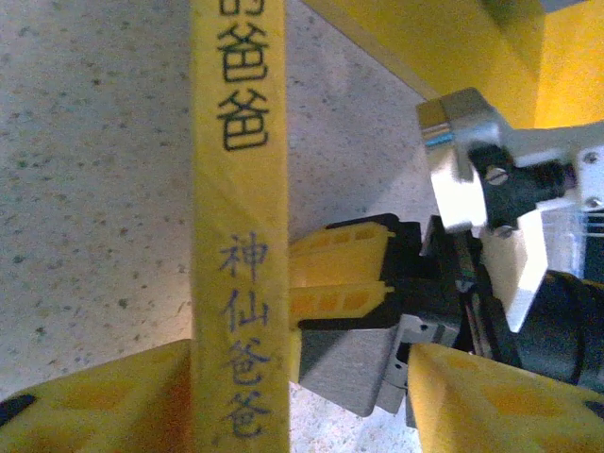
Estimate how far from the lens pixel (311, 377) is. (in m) 0.153
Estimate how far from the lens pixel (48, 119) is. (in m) 0.127
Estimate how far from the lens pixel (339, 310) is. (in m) 0.143
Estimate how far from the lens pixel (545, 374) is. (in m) 0.143
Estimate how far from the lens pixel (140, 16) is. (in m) 0.146
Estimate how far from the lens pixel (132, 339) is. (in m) 0.149
